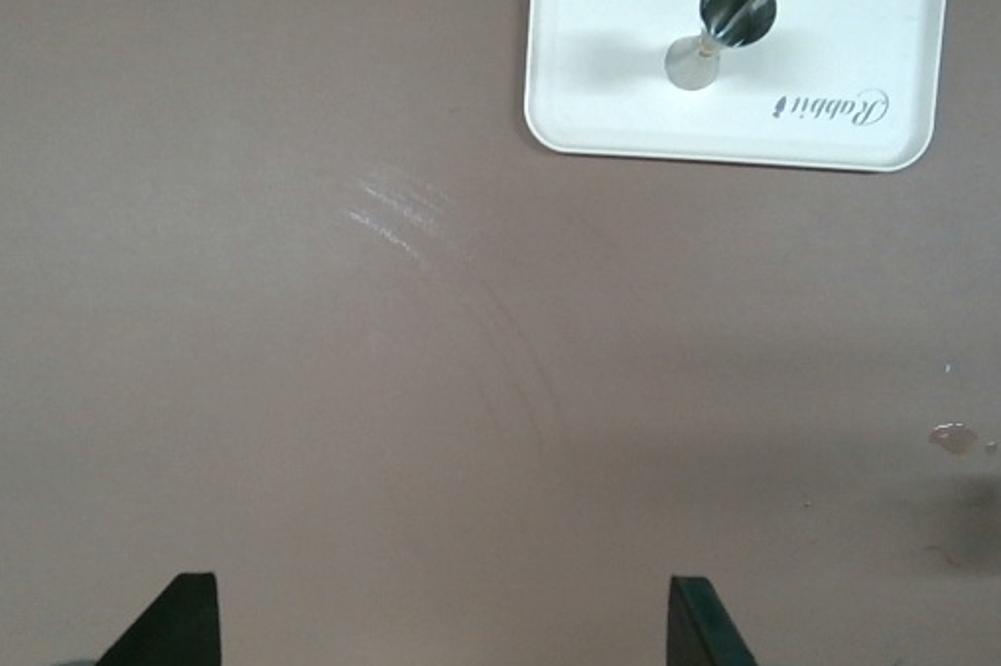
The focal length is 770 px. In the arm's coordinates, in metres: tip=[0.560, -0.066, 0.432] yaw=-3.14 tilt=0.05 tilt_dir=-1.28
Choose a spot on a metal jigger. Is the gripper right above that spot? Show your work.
Metal jigger: pixel (735, 4)
Going straight down, the gripper lands at: (487, 390)
Error right in the picture ≈ 0.157 m
Error up in the picture ≈ 0.247 m
Picture right, in the arm's axes = (cos(yaw), sin(yaw)) = (cos(-3.14), sin(-3.14)) = (-1.000, -0.002)
Picture up, in the arm's axes = (-sin(yaw), cos(yaw)) = (0.002, -1.000)
Move = error right × picture right + error up × picture up = 0.157 × (-1.000, -0.002) + 0.247 × (0.002, -1.000) = (-0.157, -0.247) m
Goal = tip + move = (0.560, -0.066) + (-0.157, -0.247) = (0.403, -0.313) m
Length of the move = √((-0.157)² + (-0.247)²) = 0.293 m
Lined up (within 0.02 m)? 0.293 ≥ 0.02, so no
